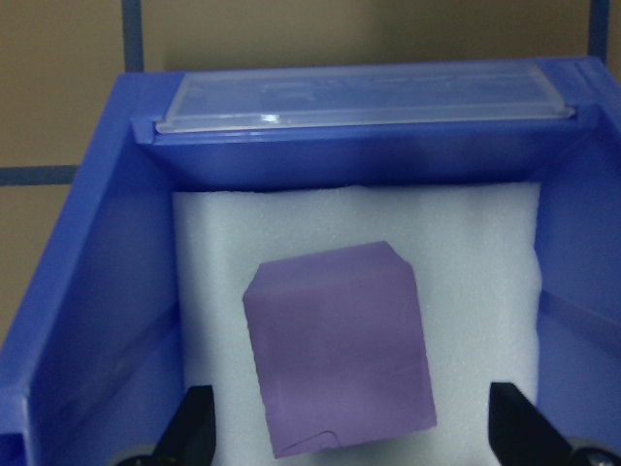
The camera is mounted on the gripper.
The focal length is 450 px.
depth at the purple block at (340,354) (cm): 16.4
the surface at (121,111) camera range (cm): 18.0
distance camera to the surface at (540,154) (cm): 19.7
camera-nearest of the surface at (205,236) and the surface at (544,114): surface at (544,114)
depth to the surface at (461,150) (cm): 19.1
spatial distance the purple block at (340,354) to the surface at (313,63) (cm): 14.9
